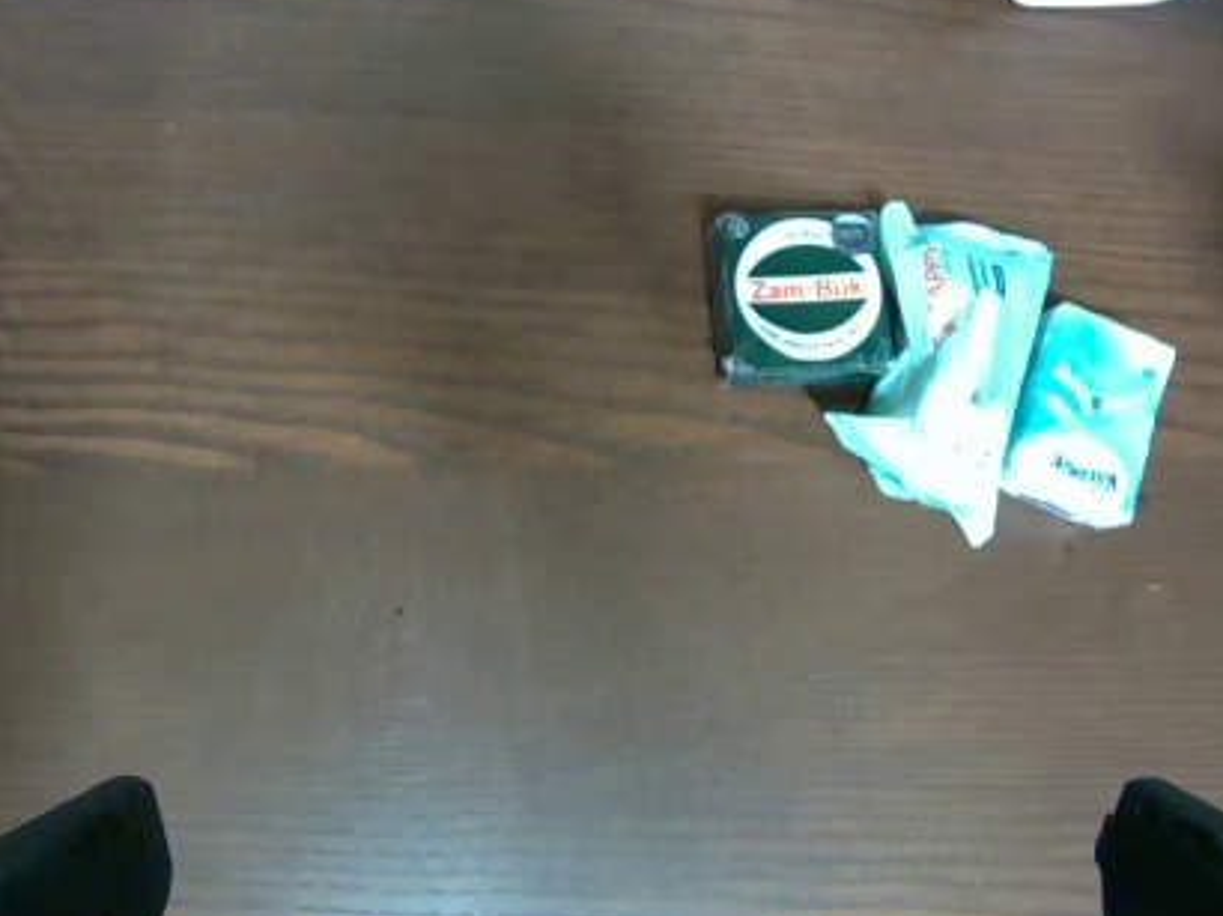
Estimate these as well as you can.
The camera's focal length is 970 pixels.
gripper aperture needed for the dark green Zam-Buk tin, in centimeters? Number only. 6.4
Need to know how long the teal packet located at 1099,377 is before moving on. [centimeters] Number only. 7.8
